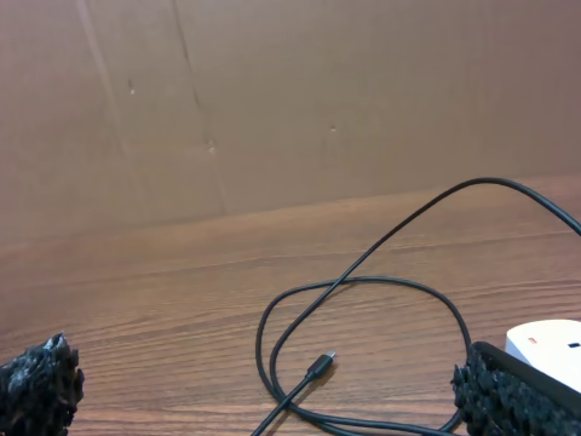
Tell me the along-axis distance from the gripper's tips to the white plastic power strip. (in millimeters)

142 millimetres

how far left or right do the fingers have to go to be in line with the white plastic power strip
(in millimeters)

202 millimetres right

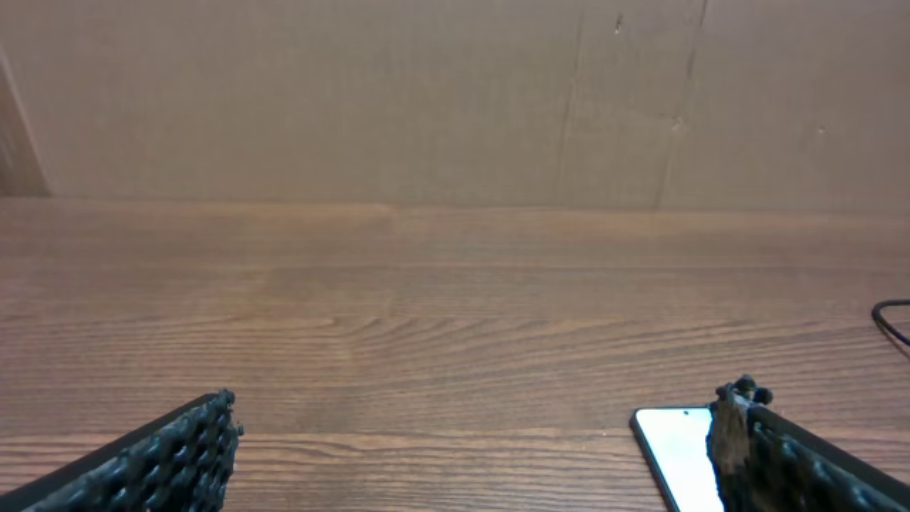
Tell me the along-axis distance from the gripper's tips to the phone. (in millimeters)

151 millimetres

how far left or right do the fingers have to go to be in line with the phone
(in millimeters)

142 millimetres right

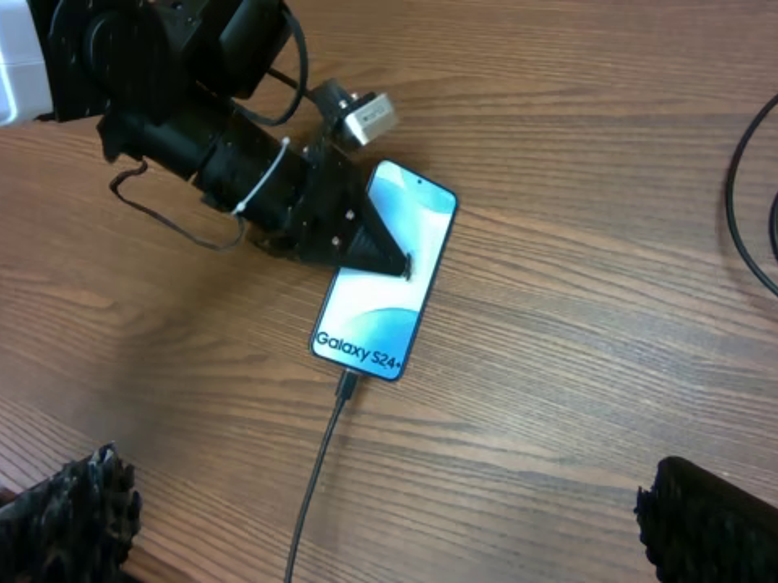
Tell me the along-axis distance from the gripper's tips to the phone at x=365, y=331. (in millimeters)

286 millimetres

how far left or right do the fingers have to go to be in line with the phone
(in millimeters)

28 millimetres left

